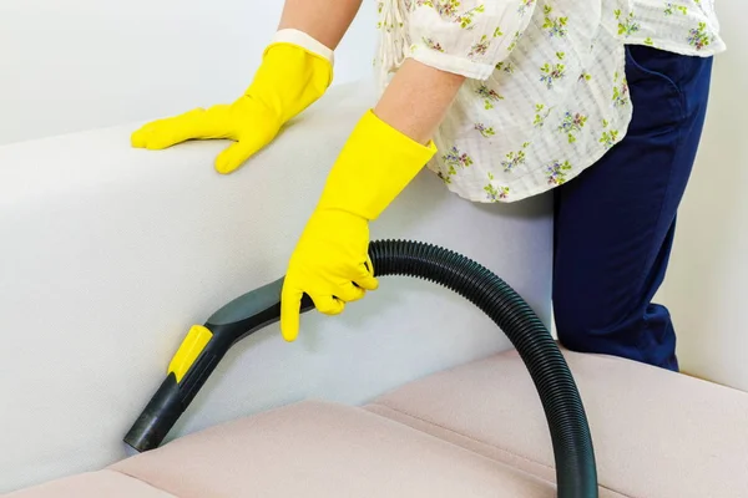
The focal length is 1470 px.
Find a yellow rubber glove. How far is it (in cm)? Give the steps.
Position in the image: (348, 220)
Edge pixels: (288, 340), (393, 128)
Size in the image = √((393 - 288)² + (340 - 128)²) = 237 px
Real size ≈ 29.2 cm
Distance from the camera = focal length × real size / size in the image = 1470 × 29.2 / 237 = 181.1 cm
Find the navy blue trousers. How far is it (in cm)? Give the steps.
Position in the image: (631, 216)
Edge pixels: (596, 350), (671, 54)
Size in the image = √((671 - 596)² + (350 - 54)²) = 305 px
Real size ≈ 43.7 cm
Distance from the camera = focal length × real size / size in the image = 1470 × 43.7 / 305 = 210.6 cm
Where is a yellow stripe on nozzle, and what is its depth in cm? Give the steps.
Position in the image: (190, 350)
Edge pixels: (175, 375), (205, 328)
Size in the image = √((205 - 175)² + (375 - 328)²) = 56 px
Real size ≈ 7.0 cm
Distance from the camera = focal length × real size / size in the image = 1470 × 7.0 / 56 = 183.8 cm
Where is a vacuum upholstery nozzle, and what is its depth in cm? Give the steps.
Position in the image: (205, 359)
Edge pixels: (127, 443), (279, 279)
Size in the image = √((279 - 127)² + (443 - 279)²) = 224 px
Real size ≈ 27.9 cm
Distance from the camera = focal length × real size / size in the image = 1470 × 27.9 / 224 = 183.1 cm
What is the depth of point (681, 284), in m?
2.740
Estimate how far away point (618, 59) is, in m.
1.955
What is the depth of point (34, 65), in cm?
270.6
